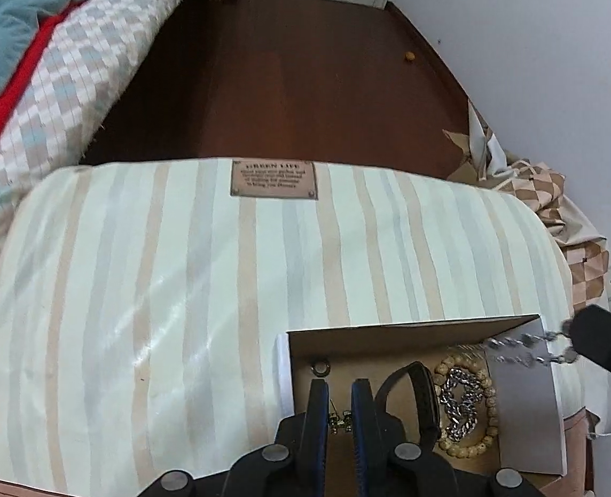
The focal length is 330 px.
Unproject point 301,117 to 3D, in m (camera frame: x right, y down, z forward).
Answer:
(-0.020, -0.434, 1.018)

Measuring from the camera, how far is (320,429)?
0.276 feet

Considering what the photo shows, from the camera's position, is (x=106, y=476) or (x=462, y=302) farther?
(x=462, y=302)

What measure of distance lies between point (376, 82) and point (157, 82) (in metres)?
0.849

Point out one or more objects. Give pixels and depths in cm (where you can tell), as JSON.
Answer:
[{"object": "small earring", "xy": [341, 419], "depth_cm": 19.5}, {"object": "open box", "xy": [529, 410], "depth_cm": 17.4}, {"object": "chain", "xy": [529, 349]}]

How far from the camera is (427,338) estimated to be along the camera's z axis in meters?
0.194

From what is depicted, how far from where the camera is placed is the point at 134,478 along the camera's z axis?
15.5 cm

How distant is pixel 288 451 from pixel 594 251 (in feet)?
2.698

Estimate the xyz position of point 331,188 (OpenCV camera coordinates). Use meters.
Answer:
(0.023, -0.053, 0.287)

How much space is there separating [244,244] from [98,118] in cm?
32.2

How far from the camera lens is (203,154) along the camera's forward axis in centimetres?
88.7

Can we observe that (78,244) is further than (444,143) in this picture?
No

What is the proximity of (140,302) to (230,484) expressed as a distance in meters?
0.186

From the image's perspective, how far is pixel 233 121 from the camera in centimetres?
96.5

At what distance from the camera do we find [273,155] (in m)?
0.920

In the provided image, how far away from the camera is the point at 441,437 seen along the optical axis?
0.190 meters

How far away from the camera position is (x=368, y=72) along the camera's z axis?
4.056 ft

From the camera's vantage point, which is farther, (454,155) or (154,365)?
(454,155)
